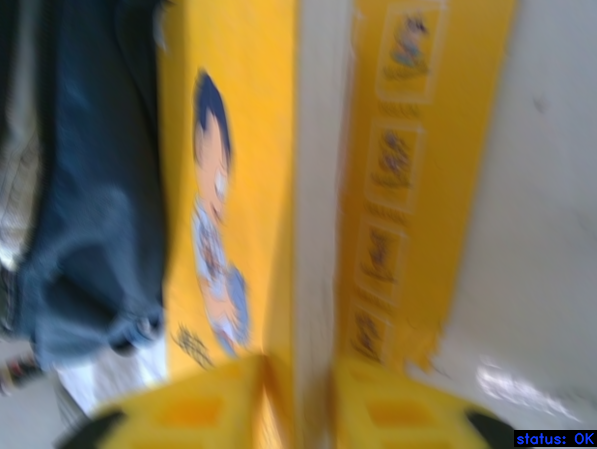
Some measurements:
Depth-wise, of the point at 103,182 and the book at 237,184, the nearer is the book at 237,184.
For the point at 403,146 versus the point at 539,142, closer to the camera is the point at 539,142.
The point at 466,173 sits 91 mm from the camera.
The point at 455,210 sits 95 mm from the camera.
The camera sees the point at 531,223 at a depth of 83 mm.
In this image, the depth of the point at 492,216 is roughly 89 mm.
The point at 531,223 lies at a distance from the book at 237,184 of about 74 mm.
